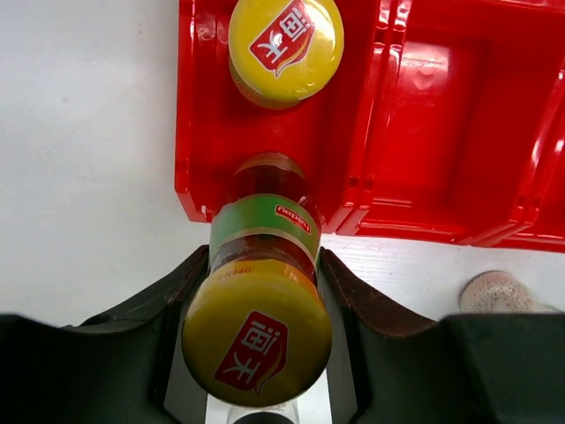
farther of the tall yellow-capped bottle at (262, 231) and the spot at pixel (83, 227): spot at pixel (83, 227)
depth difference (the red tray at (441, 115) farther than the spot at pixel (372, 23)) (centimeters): 9.5
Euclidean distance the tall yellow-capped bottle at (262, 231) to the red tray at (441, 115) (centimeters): 24.6
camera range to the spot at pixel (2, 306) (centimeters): 32.8
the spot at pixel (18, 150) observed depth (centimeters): 28.1
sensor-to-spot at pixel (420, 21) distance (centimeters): 24.0
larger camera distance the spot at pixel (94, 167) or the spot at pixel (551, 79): spot at pixel (94, 167)
